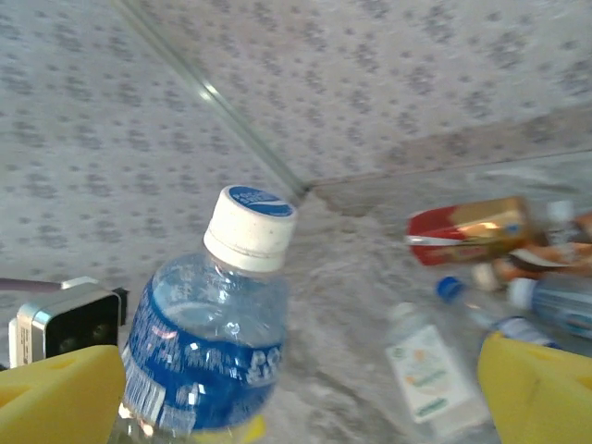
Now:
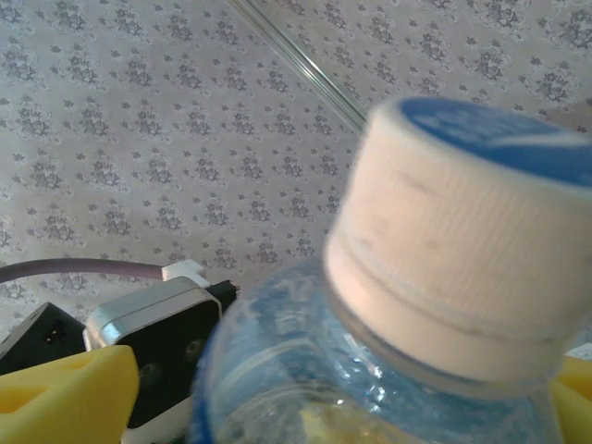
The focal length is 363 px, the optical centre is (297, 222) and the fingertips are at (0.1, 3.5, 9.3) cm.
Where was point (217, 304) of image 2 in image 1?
[118, 297]
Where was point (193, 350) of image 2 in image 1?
[98, 332]
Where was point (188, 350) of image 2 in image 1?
[94, 332]
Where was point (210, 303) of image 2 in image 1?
[113, 297]
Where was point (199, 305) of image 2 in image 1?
[106, 298]
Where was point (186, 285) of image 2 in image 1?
[93, 287]
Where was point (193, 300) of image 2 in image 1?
[101, 295]
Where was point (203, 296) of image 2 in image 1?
[108, 293]
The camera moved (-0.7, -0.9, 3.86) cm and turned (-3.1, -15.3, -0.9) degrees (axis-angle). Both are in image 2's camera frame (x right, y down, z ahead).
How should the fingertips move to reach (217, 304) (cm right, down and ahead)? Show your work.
Match in image 1: (118, 297)
Lens distortion: small
With the camera's turn undone = (118, 297) rotated by (3.1, 15.3, 0.9) degrees = (227, 269)
Shift in y = 269 - 304 = -35 px
Pixels from centre = 269 - 222 = 47 px
Depth = (focal length * move down - pixels from centre * move ahead) / shift = (363 * (-0.9) - 47 * 3.86) / (-35) = (-326.7 - 181.42) / (-35) = -508.12 / (-35) = 14.5 cm
Right of the camera = (x - centre x) * depth / focal length = (217 - 297) * 14.5 / 363 = -3.2 cm
Down from the camera = (y - centre y) * depth / focal length = (304 - 222) * 14.5 / 363 = 3.3 cm
From the fingertips = (right, down, depth) - fingertips = (-3.2, 3.3, 14.5) - (0.1, 3.5, 9.3) = (-3.3, -0.2, 5.2) cm
Would the fingertips close on that exact spot? no
